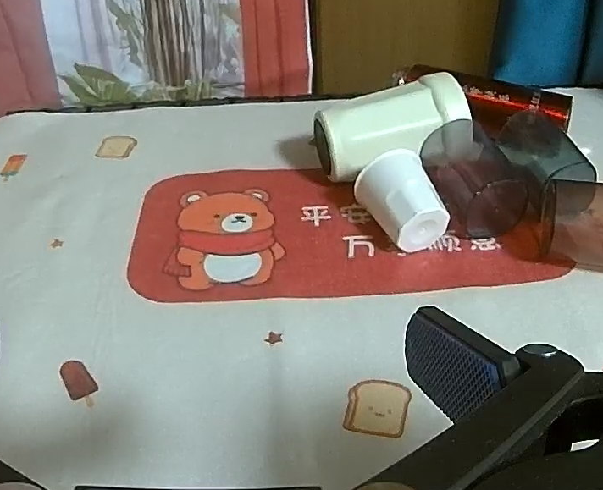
Point (246,48) sits 893 mm from the camera.
Of point (123,393) and point (495,264), the shallower in depth is point (123,393).
The Euclidean distance from point (123,393) to point (439,290) measures 244 mm.
Between point (439,290) and point (402,23), the one more in the foreground is point (439,290).
As far as I can tell, point (246,126) is 685 mm from the camera.
